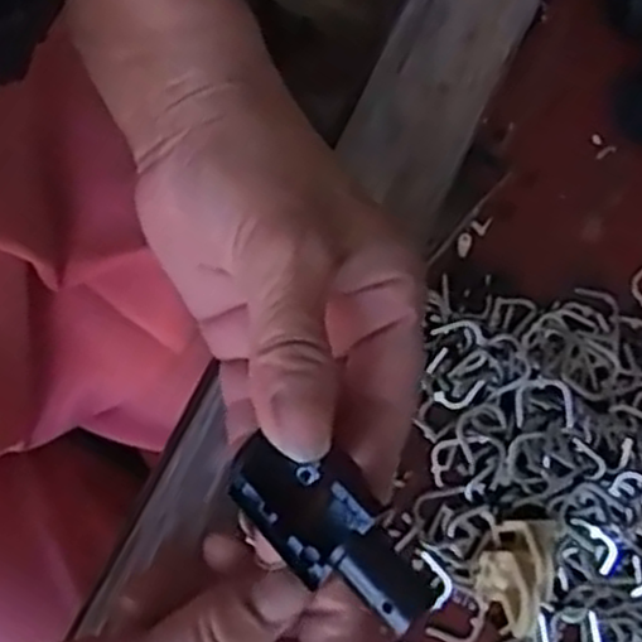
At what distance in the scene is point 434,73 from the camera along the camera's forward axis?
1.040ft

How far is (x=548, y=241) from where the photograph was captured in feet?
1.102

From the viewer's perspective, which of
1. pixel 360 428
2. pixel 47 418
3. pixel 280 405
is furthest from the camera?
pixel 47 418

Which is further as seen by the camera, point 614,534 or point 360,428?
point 614,534

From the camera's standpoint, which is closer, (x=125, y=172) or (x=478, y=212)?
(x=478, y=212)

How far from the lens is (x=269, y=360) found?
0.710 feet

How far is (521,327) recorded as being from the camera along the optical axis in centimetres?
32.7

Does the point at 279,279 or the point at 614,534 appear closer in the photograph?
the point at 279,279

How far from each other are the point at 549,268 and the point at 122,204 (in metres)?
0.179

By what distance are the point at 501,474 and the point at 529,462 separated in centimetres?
1.0

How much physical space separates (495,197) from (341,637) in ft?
0.535

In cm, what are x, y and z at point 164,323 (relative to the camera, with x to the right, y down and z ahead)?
(-7.1, 0.0, 41.9)

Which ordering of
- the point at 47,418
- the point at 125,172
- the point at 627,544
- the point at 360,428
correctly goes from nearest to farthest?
the point at 360,428 < the point at 627,544 < the point at 125,172 < the point at 47,418

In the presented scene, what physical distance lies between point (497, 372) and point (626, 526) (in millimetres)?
63

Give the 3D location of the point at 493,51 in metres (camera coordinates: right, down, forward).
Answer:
(0.061, -0.096, 0.323)

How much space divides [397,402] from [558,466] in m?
0.105

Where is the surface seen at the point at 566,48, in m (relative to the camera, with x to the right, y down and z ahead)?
(0.092, -0.103, 0.346)

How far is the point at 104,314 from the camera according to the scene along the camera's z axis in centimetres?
41.4

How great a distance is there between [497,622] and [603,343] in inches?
3.93

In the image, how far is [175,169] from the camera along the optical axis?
243mm

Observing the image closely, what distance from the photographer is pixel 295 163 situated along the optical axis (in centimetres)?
23.4

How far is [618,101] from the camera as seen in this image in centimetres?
33.9

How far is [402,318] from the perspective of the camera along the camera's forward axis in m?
0.242
